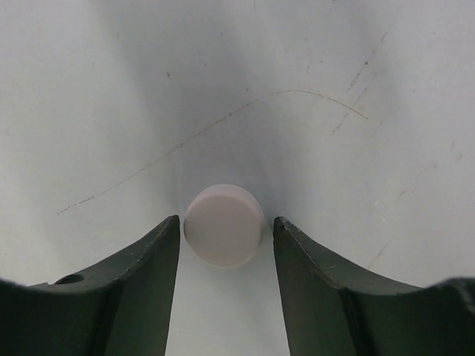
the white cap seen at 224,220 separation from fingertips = 0.9 cm
